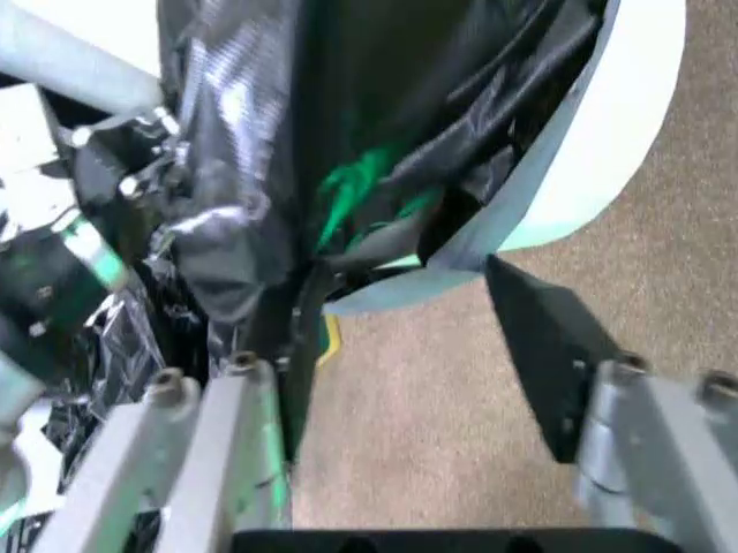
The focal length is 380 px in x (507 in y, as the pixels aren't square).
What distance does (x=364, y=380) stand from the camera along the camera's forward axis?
1.947ft

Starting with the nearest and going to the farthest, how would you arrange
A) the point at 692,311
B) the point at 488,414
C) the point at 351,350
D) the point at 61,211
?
1. the point at 61,211
2. the point at 692,311
3. the point at 488,414
4. the point at 351,350

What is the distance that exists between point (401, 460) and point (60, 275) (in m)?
0.435

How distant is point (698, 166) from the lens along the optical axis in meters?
0.332

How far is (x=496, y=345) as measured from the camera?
0.446m

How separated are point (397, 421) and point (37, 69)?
0.990 m

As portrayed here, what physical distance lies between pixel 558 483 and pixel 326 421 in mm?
378

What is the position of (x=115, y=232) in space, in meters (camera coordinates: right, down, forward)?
(-0.143, -0.020, 0.212)

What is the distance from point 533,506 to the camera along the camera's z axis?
1.283 feet

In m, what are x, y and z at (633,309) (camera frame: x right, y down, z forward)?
(0.255, 0.022, 0.350)

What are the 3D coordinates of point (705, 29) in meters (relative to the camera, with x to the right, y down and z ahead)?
(0.316, -0.173, 0.342)

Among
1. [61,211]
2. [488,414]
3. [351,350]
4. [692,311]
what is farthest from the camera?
[351,350]

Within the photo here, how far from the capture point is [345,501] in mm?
595

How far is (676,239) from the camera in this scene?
0.334 meters

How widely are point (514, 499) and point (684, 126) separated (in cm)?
32.3

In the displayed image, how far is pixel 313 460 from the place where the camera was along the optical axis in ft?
2.164

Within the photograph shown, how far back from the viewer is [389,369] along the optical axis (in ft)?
1.841

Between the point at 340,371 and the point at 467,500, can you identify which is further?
the point at 340,371

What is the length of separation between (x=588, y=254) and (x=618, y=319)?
5.8cm

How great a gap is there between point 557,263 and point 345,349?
0.351 meters

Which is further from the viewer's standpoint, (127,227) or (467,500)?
(467,500)

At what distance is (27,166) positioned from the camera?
0.678 feet

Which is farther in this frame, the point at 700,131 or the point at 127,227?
the point at 700,131
